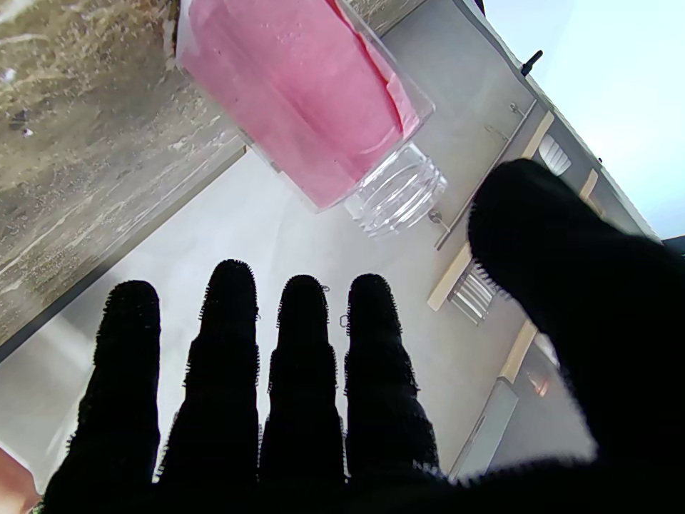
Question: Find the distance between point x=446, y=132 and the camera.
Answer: The depth is 0.875 meters.

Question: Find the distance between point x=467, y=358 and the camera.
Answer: The depth is 0.744 meters.

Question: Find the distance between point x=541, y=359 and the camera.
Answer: The depth is 0.821 meters.

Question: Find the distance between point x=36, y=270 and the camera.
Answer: The depth is 0.268 meters.

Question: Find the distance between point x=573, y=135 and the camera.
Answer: The depth is 1.078 meters.

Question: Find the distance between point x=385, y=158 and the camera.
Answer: The depth is 0.165 meters.

